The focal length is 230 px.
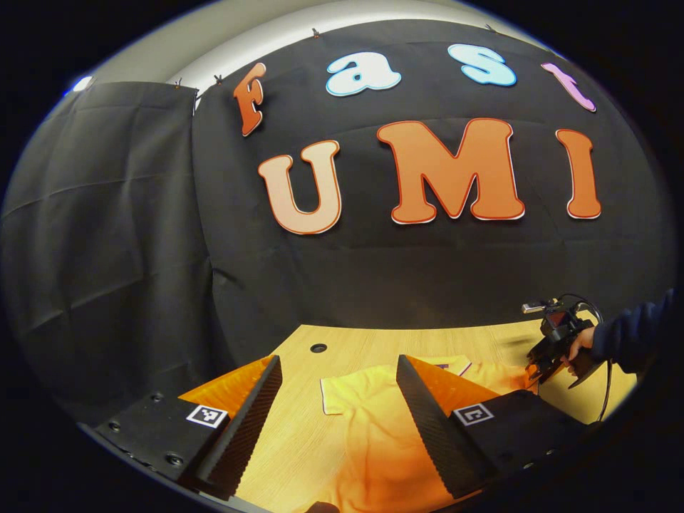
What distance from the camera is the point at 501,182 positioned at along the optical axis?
17.75 inches

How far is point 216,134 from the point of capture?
73.9 cm

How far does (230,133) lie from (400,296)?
977 mm

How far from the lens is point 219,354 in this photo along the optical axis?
850 mm

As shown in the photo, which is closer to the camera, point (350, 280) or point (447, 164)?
point (447, 164)

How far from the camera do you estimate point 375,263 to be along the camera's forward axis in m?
0.700

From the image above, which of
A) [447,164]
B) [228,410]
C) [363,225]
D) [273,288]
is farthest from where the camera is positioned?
[273,288]

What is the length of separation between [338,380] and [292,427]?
0.202 meters

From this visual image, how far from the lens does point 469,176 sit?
486mm

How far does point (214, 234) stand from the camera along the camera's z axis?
0.848 metres

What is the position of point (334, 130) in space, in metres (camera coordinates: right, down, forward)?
(-0.020, -0.433, 0.593)

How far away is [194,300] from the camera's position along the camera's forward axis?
796mm

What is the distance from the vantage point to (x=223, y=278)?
0.881 meters

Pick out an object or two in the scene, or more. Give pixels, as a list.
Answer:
- black cloth wall (116,235)

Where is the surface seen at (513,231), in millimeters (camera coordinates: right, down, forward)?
(456, -79, 477)

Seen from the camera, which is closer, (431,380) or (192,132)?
(431,380)

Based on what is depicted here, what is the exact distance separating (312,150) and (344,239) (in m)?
0.339

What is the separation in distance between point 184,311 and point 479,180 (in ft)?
3.732
